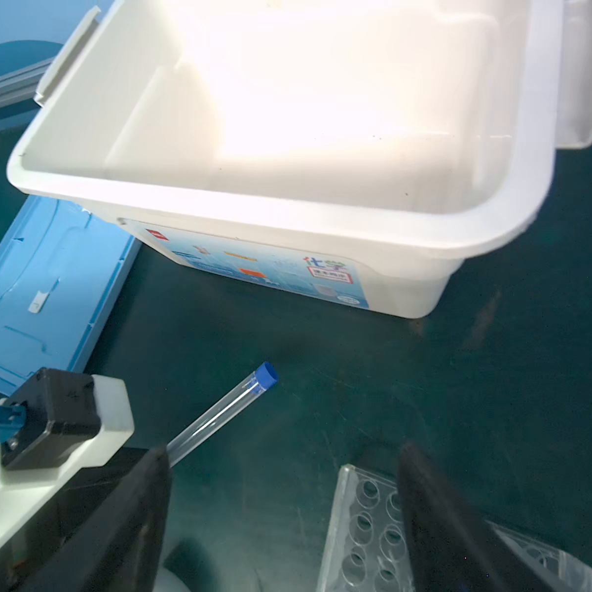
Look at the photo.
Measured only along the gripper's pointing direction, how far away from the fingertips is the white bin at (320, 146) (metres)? Approximately 0.330 metres.
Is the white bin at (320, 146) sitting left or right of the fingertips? Right, I think.
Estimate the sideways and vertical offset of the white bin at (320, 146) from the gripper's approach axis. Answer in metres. Go 0.054 metres right and 0.036 metres up.
